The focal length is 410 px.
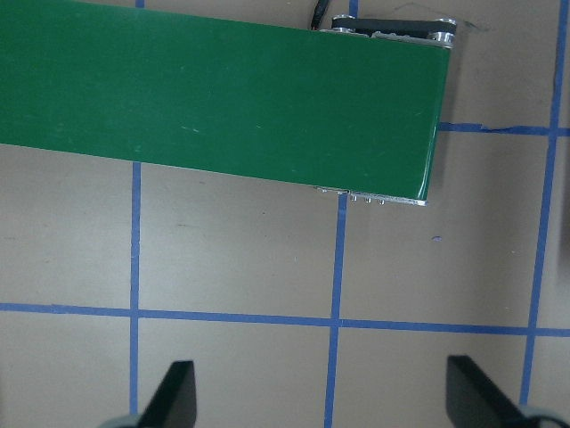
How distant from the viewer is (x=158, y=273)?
49.8 cm

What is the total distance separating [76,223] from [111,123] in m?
0.153

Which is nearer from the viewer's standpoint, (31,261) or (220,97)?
(220,97)

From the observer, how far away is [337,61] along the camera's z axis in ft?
1.324

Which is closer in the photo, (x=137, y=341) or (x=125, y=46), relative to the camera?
(x=125, y=46)

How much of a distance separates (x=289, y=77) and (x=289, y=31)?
0.043 meters

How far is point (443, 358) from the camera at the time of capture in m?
0.505

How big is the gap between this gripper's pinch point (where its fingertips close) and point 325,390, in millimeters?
388

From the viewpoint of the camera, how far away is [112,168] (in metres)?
0.485

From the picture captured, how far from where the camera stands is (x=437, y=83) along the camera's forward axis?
0.404m

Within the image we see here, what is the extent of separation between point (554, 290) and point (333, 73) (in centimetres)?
37.1

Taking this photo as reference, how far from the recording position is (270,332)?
0.504 meters

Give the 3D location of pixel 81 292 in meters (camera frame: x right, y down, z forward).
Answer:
(-0.255, 0.100, 0.502)

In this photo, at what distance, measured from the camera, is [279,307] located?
501mm

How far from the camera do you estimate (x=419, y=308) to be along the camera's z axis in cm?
49.9

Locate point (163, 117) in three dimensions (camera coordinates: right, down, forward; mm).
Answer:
(-126, -94, 410)

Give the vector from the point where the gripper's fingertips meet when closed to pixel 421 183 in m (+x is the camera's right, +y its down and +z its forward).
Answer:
(0.120, -0.088, 0.252)

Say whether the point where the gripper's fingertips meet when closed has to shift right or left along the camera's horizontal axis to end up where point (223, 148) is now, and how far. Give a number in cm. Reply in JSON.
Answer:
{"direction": "left", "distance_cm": 7.7}

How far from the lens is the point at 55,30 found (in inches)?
15.95

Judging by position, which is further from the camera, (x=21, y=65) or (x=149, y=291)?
(x=149, y=291)

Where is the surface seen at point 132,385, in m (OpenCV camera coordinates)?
(-0.197, 0.218, 0.513)

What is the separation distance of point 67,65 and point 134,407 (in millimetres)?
406

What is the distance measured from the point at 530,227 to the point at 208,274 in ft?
1.272

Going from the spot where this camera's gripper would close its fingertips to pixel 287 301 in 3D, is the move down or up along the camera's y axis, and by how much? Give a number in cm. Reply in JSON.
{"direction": "down", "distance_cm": 5.0}

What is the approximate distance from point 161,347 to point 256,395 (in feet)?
0.431
